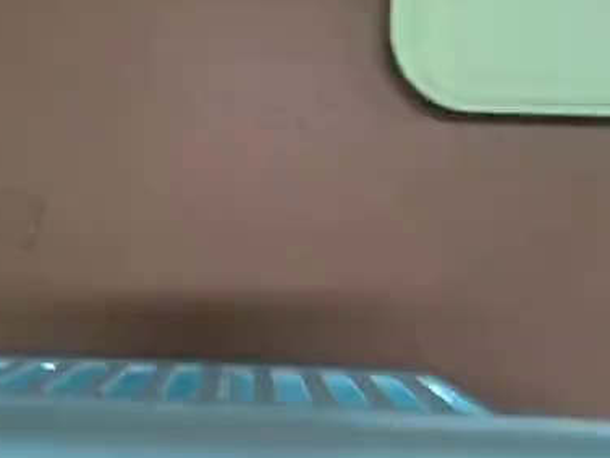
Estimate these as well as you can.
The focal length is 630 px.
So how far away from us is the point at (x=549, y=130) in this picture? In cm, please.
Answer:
Estimated at 27.4 centimeters.
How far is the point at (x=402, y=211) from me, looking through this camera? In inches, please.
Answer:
It's roughly 10.6 inches from the lens.
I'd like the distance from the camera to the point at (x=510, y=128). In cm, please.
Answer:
The depth is 27.2 centimeters.
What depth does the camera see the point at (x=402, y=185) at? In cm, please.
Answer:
26.9 centimeters.
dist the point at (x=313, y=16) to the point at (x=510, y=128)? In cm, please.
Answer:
It's about 9.3 centimeters.
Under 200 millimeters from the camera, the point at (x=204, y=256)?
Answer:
no
